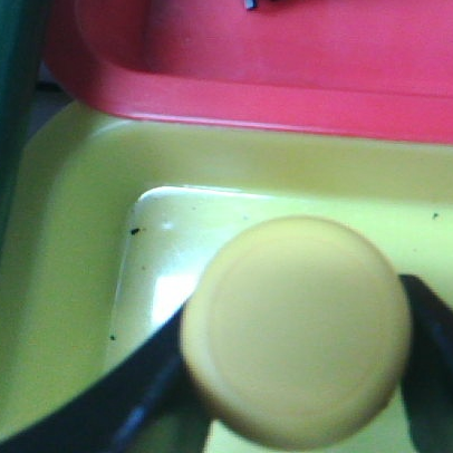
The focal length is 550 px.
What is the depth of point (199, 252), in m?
0.171
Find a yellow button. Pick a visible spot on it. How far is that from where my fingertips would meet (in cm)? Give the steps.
Where the fingertips would meet: pixel (315, 323), depth: about 11.7 cm
Yellow button: pixel (296, 333), depth: about 8.6 cm
Ahead = object depth - fingertip depth = 8.6 - 11.7 = -3.1 cm
Right of the fingertips: about -0.4 cm
Down from the fingertips: about -0.7 cm
Total distance = sqrt(ahead^2 + right^2 + down^2) = sqrt((-3.1)^2 + (-0.4)^2 + (-0.7)^2) = 3.2 cm
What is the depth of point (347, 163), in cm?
16.0
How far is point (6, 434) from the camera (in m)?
0.132
